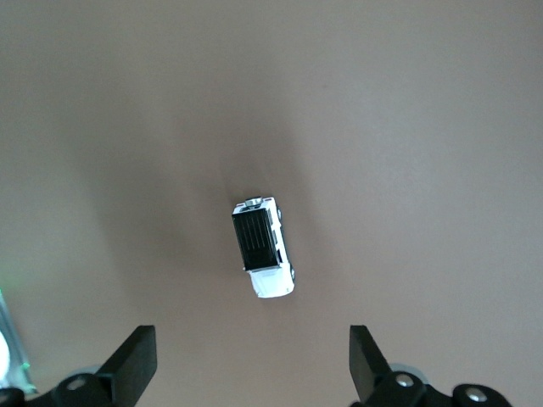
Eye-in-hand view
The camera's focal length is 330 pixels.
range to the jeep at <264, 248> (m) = 0.38
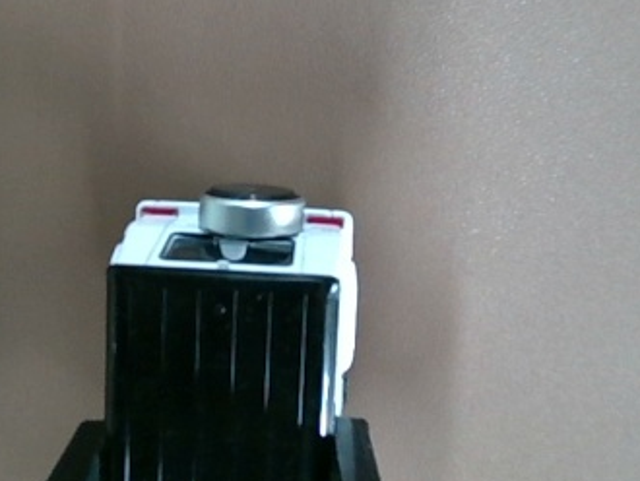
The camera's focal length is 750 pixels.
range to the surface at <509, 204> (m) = 0.18
